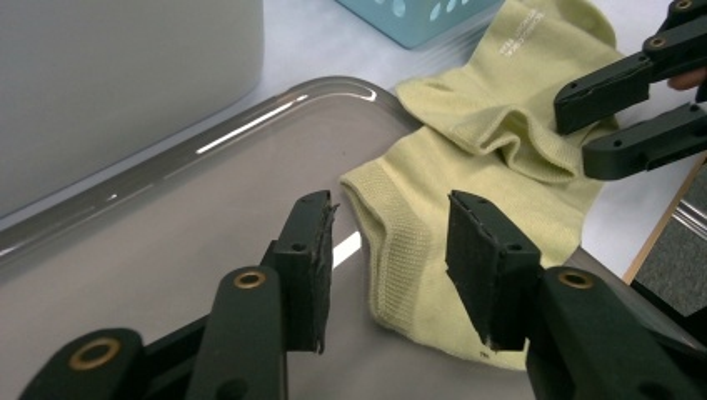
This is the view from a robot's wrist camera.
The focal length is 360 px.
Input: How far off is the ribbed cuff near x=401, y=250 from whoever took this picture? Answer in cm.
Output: 12
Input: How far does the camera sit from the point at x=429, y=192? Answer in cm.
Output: 14
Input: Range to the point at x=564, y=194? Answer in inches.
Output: 6
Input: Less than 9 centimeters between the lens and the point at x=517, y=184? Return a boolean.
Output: False
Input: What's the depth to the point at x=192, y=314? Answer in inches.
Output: 5
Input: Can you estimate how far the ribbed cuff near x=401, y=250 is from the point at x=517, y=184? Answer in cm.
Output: 7
